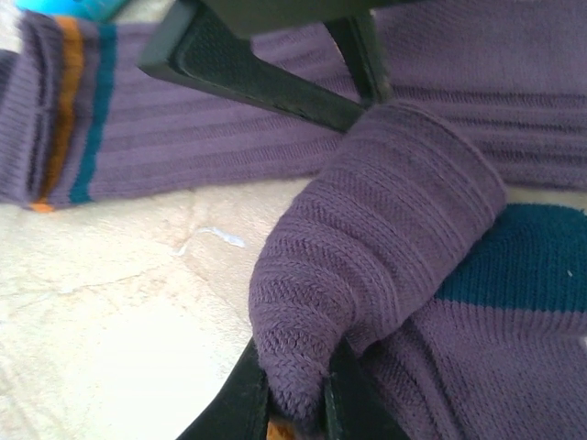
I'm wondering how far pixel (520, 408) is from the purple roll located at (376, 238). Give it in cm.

approximately 6.1 cm

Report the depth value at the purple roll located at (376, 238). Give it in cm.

approximately 8.1 cm

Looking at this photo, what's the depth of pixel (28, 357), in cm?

approximately 13.3 cm

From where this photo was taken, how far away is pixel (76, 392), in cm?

approximately 12.5 cm

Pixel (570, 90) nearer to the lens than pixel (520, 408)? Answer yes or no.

no

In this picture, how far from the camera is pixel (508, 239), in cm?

approximately 10.6 cm

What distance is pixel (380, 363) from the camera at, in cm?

approximately 9.5 cm

